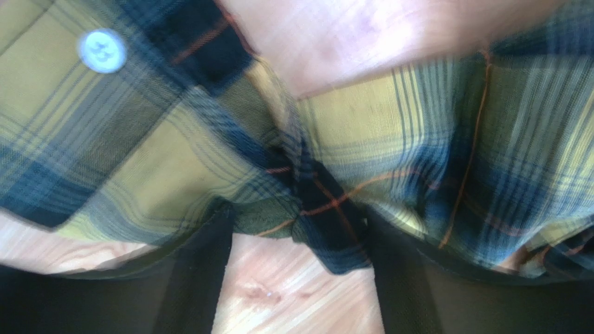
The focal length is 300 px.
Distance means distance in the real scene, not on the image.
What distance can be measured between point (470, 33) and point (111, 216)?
0.599ft

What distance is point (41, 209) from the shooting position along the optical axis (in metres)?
0.127

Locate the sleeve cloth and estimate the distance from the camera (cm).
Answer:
(306, 174), 13.5 cm

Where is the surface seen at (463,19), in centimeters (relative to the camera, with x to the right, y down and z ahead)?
(7.2, -6.7, 13.2)

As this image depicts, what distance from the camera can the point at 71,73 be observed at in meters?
0.106

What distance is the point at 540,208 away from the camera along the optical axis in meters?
0.127

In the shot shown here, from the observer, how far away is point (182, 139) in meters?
0.126

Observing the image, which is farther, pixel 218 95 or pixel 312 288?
pixel 312 288

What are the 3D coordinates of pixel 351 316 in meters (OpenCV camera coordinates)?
(0.042, 0.120, 0.245)

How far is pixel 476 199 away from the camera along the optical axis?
5.77 inches

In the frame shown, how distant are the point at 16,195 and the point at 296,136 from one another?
11.7 cm

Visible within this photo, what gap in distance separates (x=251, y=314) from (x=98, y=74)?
17.5 centimetres

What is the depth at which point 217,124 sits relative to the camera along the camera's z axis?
0.407 feet

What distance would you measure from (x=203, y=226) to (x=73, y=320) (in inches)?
2.32

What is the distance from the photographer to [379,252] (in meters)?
0.118

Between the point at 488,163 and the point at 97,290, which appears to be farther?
the point at 488,163

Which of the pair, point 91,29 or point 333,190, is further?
point 333,190

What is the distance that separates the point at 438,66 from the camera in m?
0.137
